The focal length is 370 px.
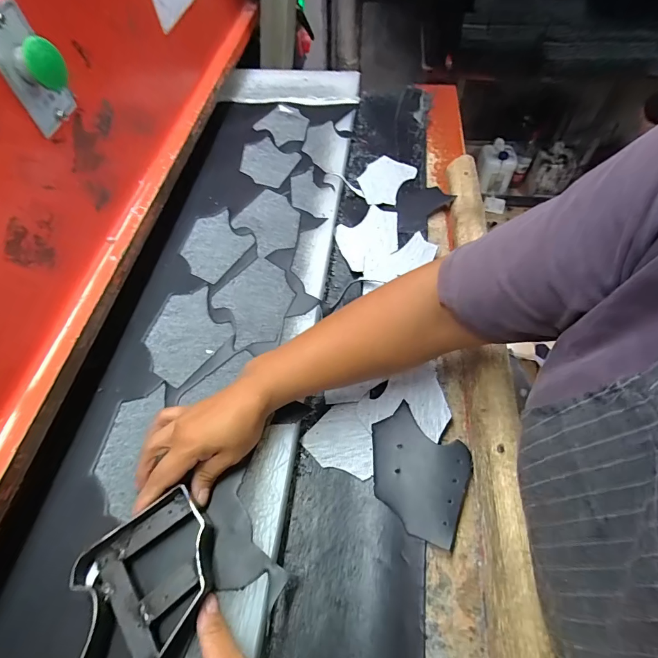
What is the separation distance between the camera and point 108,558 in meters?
0.322

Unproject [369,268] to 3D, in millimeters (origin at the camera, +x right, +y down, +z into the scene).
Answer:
(61, -91, 554)

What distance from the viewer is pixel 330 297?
0.539m

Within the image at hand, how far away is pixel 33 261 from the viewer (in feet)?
1.156

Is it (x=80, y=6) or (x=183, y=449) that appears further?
(x=80, y=6)

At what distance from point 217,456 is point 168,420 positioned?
7.1 cm

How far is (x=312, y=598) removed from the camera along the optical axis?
1.150 ft

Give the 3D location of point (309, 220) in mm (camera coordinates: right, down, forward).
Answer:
(-30, -169, 571)

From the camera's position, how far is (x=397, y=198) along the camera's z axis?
2.033ft

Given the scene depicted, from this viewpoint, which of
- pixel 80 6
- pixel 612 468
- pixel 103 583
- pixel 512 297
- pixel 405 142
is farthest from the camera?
pixel 405 142

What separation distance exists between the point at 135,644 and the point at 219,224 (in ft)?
1.626

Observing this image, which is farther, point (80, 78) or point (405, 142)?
point (405, 142)

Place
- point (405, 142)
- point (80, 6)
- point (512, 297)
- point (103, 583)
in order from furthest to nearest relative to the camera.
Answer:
1. point (405, 142)
2. point (80, 6)
3. point (103, 583)
4. point (512, 297)

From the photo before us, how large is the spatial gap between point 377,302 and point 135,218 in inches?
13.32

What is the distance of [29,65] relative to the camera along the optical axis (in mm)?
316

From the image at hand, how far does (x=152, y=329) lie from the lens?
0.469 m

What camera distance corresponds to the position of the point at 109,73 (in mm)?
420

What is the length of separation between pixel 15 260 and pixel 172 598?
327mm

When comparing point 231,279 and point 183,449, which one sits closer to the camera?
point 183,449

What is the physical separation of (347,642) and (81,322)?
41.1 centimetres

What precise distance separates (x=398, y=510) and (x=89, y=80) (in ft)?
1.836

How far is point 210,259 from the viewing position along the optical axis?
0.530 m

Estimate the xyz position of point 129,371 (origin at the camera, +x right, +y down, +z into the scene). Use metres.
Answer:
(-0.236, 0.051, 0.437)
